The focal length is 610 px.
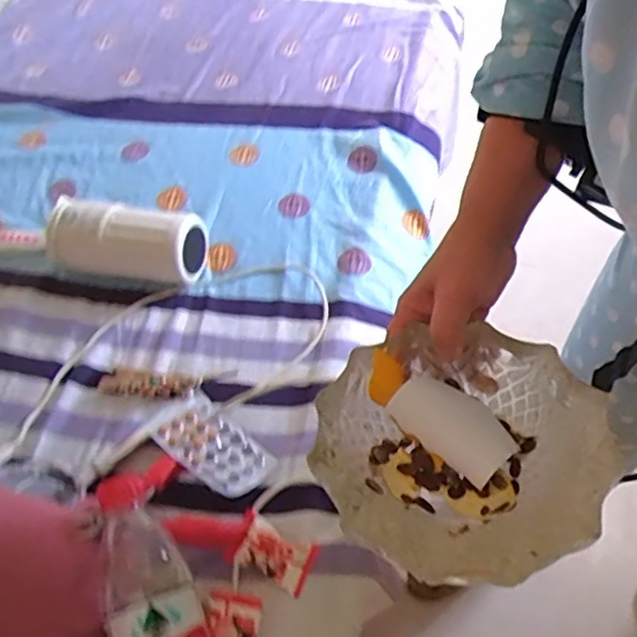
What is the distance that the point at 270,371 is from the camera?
0.572 metres

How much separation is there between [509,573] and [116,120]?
72.0cm

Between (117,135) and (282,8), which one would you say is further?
(282,8)

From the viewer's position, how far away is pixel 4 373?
593 millimetres

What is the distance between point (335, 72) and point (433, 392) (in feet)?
1.997

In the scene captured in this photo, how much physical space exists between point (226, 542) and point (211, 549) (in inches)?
0.46

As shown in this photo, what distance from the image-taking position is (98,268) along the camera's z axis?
2.101 ft

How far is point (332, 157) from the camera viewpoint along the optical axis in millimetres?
746

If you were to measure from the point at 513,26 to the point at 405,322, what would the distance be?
20.0 cm

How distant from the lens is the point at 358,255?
2.151 ft

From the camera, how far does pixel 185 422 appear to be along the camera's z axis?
1.740 feet

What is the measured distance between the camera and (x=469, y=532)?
35.4 cm

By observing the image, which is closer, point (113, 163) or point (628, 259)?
point (628, 259)

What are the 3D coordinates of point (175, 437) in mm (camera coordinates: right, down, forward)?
(-121, 101, 518)

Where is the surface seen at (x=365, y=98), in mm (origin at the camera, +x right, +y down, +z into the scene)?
(62, -294, 816)

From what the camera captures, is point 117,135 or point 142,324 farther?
point 117,135

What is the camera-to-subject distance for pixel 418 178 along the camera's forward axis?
2.453ft

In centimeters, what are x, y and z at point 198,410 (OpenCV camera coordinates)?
(-10.7, 8.2, 54.2)

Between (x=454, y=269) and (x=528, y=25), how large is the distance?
15.6cm

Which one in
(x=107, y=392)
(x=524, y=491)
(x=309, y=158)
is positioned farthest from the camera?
(x=309, y=158)

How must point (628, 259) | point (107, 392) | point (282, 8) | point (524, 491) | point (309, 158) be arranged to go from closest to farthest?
point (524, 491)
point (628, 259)
point (107, 392)
point (309, 158)
point (282, 8)

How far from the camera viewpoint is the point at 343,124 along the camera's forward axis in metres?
0.779

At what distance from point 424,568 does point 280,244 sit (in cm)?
41.6
